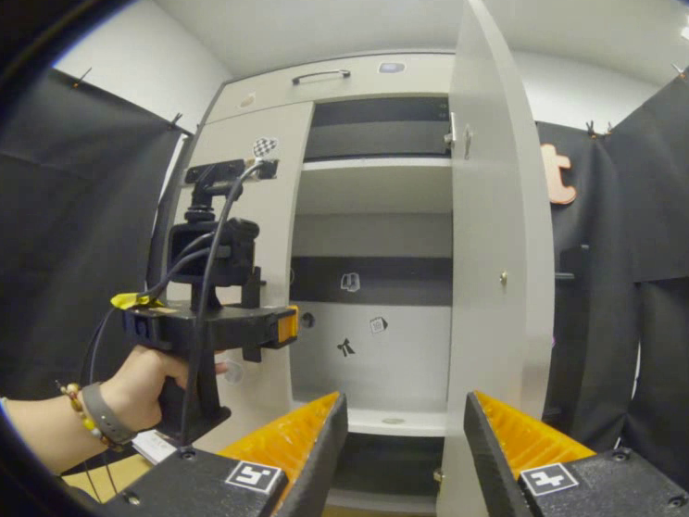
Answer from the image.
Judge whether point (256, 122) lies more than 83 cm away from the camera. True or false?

false

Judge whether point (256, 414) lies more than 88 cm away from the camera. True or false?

false

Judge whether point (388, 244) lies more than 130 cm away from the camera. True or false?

false

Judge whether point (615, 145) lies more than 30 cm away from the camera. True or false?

true

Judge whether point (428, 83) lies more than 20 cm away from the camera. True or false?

true

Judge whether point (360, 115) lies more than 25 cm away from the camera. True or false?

true

